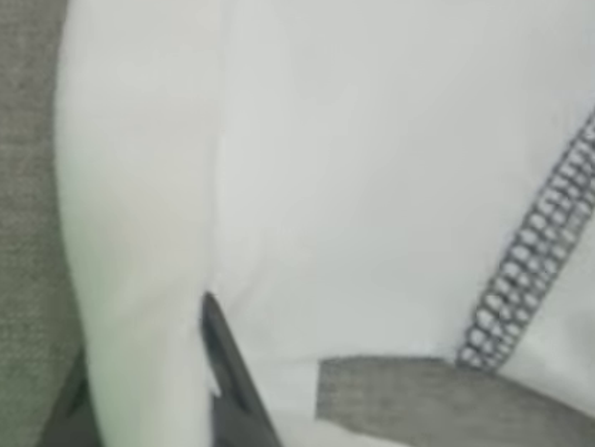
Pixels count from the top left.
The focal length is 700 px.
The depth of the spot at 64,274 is 0.101 m.
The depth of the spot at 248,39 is 0.118 m.
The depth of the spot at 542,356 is 0.120 m.
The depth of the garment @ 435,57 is 0.128 m.
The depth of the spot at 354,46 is 0.124 m.
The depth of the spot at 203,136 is 0.106 m.
